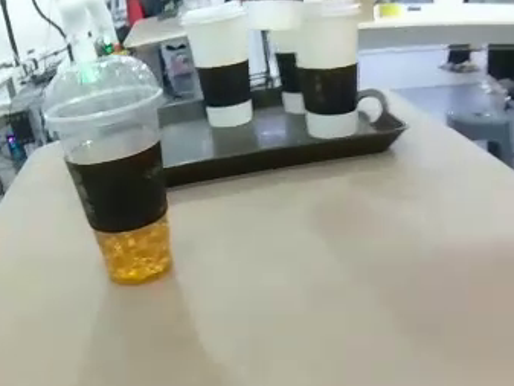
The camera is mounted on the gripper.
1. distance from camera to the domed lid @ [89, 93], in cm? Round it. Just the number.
37
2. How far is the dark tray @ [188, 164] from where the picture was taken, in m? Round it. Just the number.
0.60
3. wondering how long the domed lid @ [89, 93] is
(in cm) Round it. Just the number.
8
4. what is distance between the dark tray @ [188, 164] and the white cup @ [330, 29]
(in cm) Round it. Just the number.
23
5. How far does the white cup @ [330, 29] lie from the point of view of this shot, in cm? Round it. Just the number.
58
